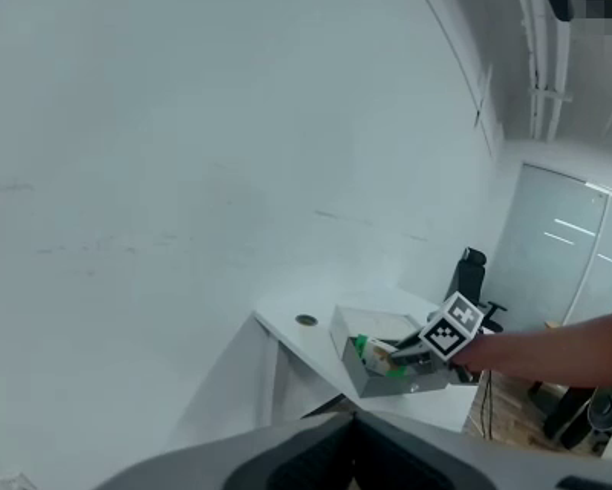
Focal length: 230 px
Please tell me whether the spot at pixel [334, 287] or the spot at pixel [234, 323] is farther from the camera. the spot at pixel [334, 287]
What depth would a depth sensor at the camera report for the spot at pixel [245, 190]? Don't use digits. twenty-two inches
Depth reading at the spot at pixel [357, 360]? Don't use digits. sixteen inches
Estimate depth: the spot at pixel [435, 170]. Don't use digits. forty-five inches
